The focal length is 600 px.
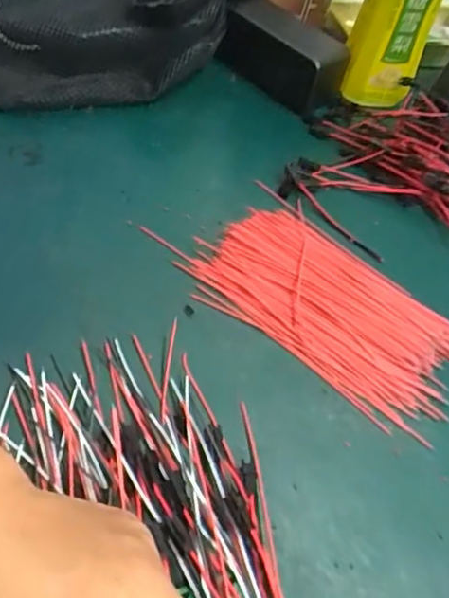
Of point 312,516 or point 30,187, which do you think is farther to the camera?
point 30,187

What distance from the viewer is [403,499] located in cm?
32.4

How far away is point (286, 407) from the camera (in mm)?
346

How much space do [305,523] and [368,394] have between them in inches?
3.39

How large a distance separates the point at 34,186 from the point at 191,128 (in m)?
0.142

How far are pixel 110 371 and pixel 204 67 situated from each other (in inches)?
11.98

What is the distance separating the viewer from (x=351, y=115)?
51.7 centimetres

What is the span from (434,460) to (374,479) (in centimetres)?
3.7

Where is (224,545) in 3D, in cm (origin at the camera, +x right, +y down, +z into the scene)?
(-0.1, 11.1, 28.4)

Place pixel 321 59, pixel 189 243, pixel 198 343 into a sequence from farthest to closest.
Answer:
pixel 321 59 → pixel 189 243 → pixel 198 343

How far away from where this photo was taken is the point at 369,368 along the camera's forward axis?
1.200 feet

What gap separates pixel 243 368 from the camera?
0.357m

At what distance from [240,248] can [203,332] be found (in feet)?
0.225

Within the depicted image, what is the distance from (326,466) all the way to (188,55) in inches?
14.08

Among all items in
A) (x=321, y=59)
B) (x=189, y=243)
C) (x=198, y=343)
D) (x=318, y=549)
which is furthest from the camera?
(x=321, y=59)

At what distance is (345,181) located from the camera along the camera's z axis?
1.562 ft

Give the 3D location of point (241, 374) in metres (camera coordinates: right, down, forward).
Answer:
(0.009, 0.043, 0.354)

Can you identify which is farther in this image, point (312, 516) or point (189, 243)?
point (189, 243)

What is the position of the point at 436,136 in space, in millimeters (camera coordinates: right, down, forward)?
(170, -131, 482)

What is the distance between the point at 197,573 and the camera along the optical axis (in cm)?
26.8

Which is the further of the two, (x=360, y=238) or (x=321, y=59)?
(x=321, y=59)

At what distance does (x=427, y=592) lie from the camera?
0.298 meters

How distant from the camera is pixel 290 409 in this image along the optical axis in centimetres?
34.5
